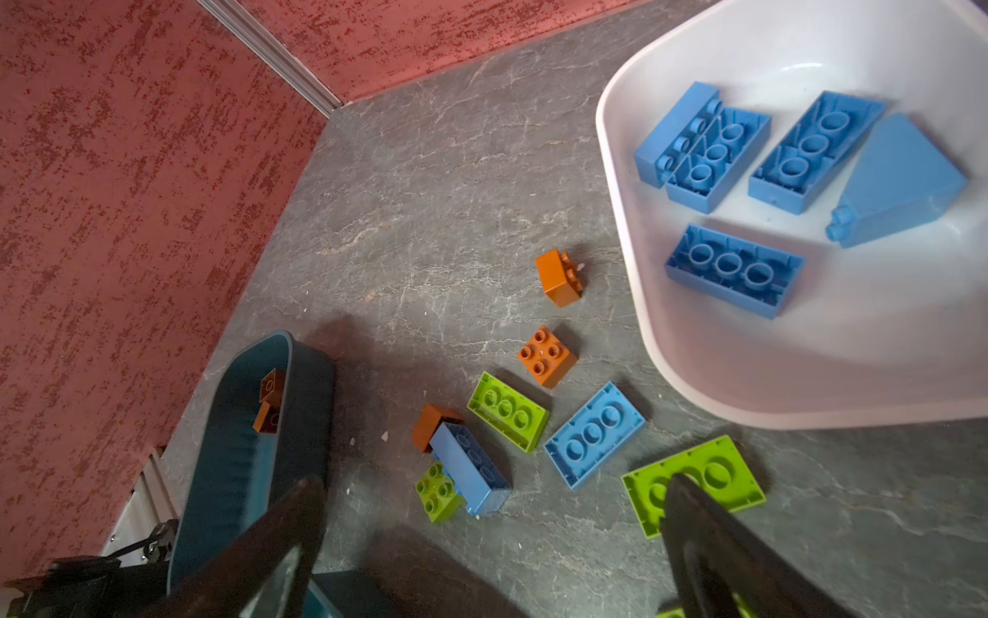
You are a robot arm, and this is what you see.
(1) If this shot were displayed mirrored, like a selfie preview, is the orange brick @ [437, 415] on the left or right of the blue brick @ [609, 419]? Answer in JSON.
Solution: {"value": "right"}
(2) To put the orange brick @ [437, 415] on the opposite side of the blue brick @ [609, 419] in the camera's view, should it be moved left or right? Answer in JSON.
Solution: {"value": "right"}
